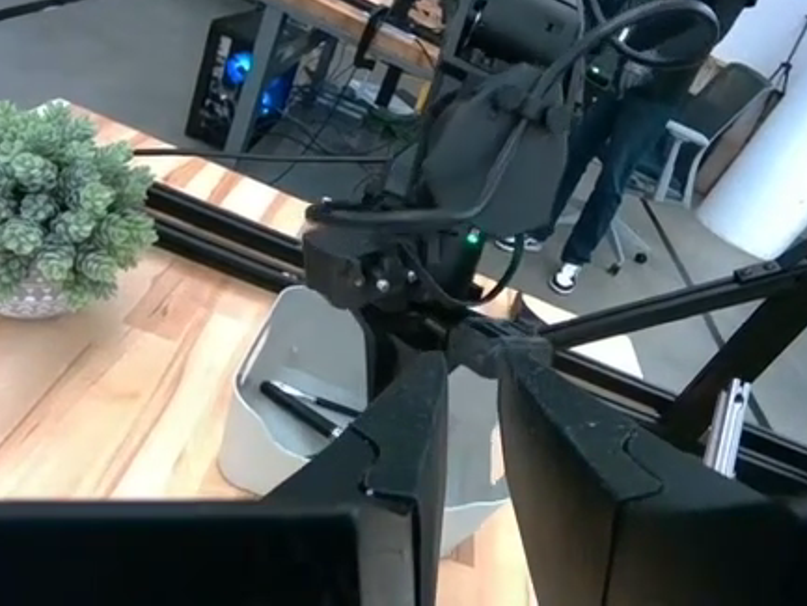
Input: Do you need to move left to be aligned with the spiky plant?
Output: Yep.
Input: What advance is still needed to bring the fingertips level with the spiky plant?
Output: Approximately 0.270 meters.
